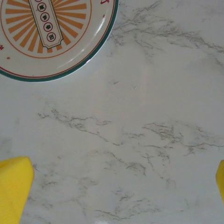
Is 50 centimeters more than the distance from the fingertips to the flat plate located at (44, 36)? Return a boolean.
true
